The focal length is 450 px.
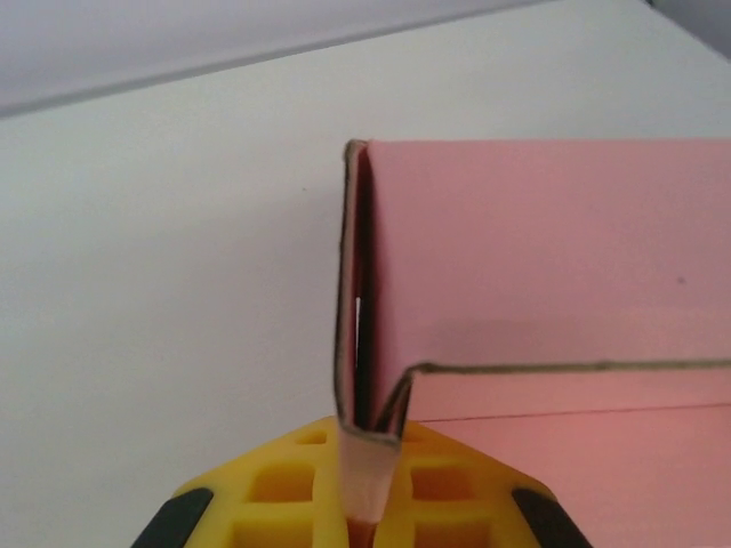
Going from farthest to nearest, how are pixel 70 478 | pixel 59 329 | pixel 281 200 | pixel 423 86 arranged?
pixel 423 86 > pixel 281 200 > pixel 59 329 > pixel 70 478

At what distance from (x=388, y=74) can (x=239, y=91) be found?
0.14 meters

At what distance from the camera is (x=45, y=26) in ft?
1.27

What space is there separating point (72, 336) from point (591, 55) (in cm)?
55.3

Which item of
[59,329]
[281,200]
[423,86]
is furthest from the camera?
[423,86]

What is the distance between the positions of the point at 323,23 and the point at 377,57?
0.08 metres

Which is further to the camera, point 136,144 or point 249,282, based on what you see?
point 136,144

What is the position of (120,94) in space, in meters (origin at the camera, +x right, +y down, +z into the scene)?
(-0.210, -0.157, 0.387)

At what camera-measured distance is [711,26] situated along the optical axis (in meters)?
0.56

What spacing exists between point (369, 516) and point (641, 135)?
481 millimetres

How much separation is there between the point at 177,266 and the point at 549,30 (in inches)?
18.87

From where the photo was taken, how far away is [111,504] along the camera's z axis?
0.23 metres

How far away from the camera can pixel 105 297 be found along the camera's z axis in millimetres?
287

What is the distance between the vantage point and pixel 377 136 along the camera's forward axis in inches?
15.18

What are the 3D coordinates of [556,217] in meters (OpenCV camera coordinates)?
(0.027, -0.008, 0.062)

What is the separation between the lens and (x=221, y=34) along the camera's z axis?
450 millimetres

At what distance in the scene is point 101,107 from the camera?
1.236ft

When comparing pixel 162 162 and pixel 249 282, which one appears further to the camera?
pixel 162 162

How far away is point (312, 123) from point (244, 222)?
11.8cm

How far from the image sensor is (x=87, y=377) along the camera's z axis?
0.26m

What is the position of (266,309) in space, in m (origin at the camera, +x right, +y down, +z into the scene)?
(-0.062, 0.023, 0.292)

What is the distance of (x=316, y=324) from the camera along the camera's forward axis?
28.9 centimetres

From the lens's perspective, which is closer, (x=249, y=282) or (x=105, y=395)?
(x=105, y=395)
